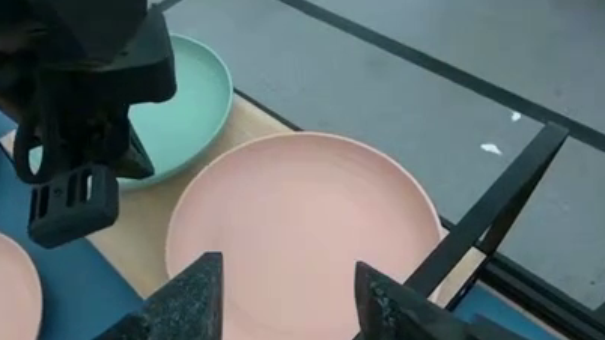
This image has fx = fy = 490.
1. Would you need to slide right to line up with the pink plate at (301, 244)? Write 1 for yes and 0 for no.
1
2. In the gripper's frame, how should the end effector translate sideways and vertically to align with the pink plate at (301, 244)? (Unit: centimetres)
right: 4.0 centimetres, down: 11.9 centimetres
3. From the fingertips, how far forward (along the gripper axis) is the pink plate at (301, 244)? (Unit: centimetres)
~24.0 centimetres
